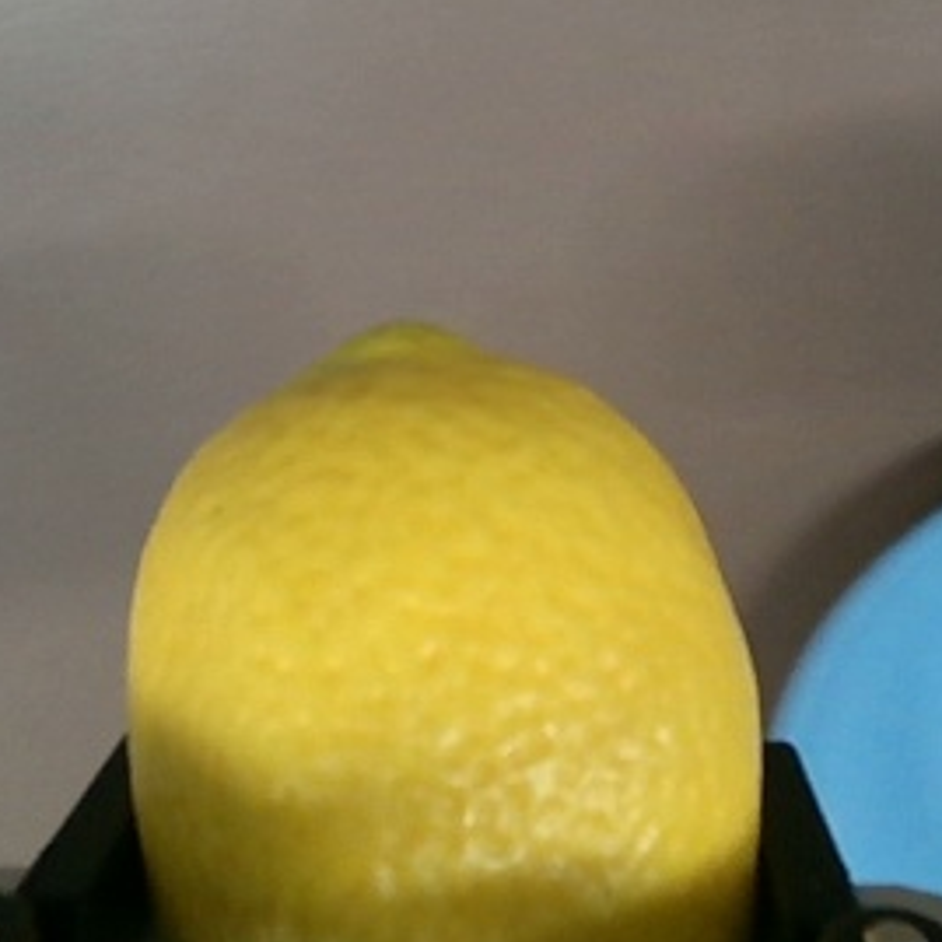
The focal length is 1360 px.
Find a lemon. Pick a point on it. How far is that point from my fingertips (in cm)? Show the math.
Where the fingertips would meet: at (461, 836), depth ≈ 16.4 cm
Lemon: at (446, 719), depth ≈ 11.1 cm
Forward = object depth - fingertip depth = 11.1 - 16.4 = -5.3 cm
Right of the fingertips ≈ 0.2 cm
Down from the fingertips ≈ -3.0 cm
Total distance = √(forward² + right² + down²) = √((-5.3)² + 0.2² + (-3.0)²) = 6.1 cm
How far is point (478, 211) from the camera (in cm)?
32.0
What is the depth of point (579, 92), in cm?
31.2
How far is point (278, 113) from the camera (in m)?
0.314
